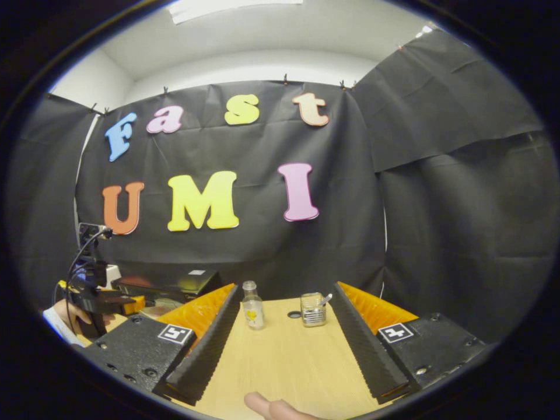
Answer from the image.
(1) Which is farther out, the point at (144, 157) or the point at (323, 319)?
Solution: I think the point at (144, 157).
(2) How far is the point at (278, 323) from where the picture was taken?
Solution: About 512 mm.
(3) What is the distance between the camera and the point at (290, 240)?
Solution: The depth is 851 mm.
